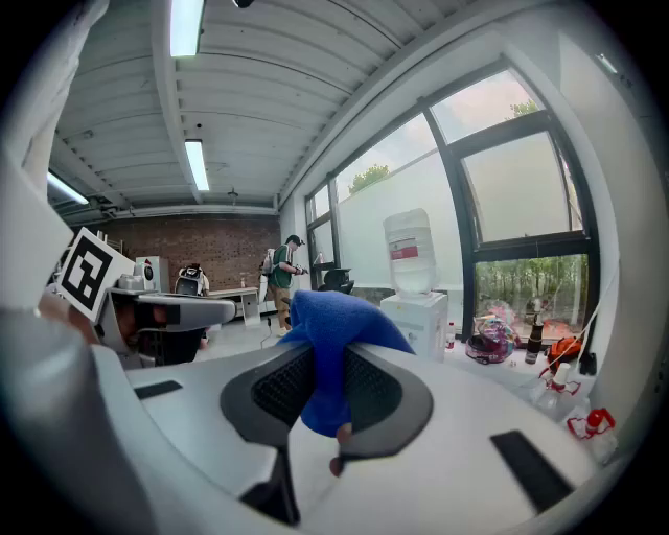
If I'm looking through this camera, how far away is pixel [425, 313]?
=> I'd estimate 0.67 m.
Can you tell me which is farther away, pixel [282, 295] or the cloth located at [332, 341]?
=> Pixel [282, 295] is further.
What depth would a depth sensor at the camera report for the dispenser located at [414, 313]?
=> It's 0.72 m away.
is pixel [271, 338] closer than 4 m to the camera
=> yes
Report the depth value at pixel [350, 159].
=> The camera is 2.01 m from pixel [350, 159].
